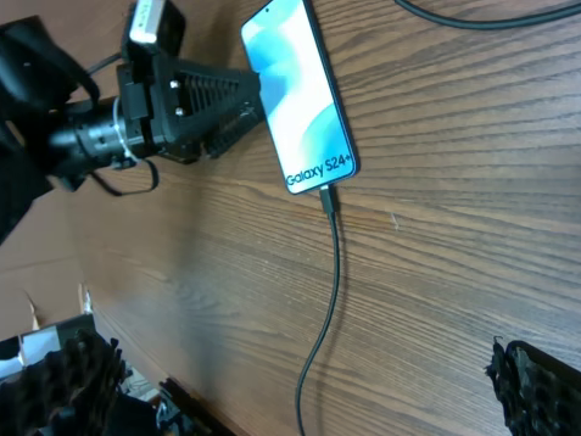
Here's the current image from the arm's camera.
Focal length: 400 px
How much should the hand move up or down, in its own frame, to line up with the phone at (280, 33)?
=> up by 73 millimetres
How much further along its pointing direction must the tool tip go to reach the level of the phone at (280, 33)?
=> 285 millimetres
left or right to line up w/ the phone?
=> left
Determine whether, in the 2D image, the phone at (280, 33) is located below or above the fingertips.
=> above
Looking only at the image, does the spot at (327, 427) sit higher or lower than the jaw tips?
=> lower
